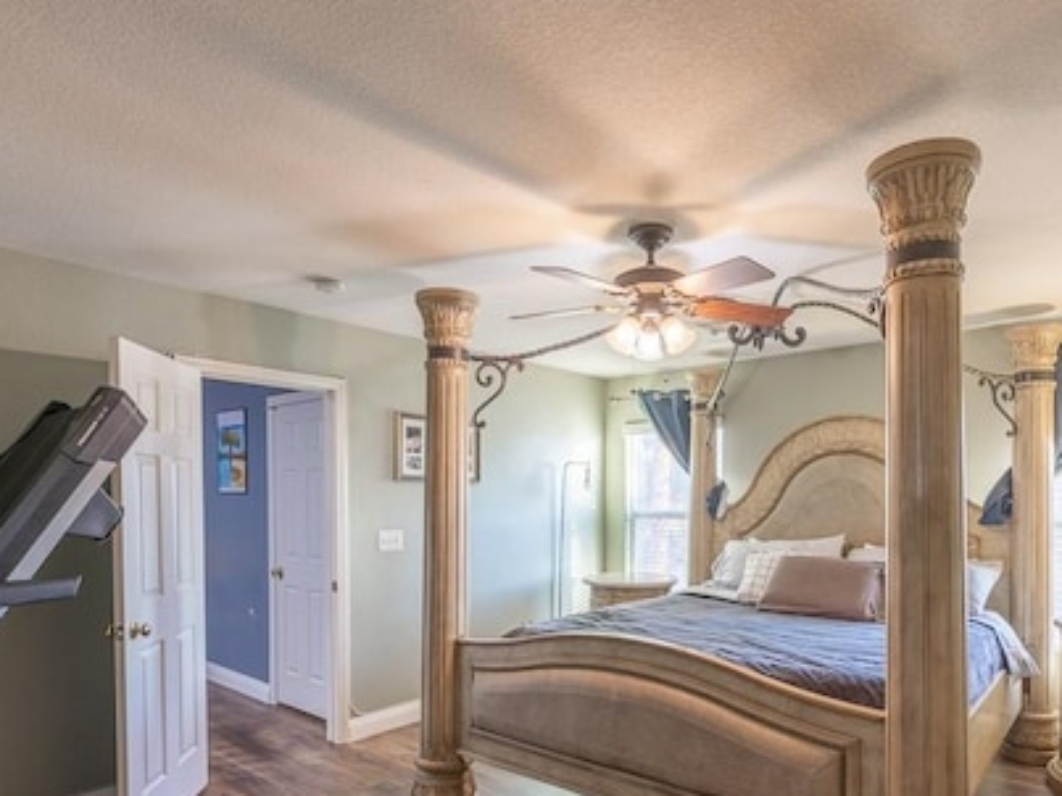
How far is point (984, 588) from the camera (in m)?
3.818
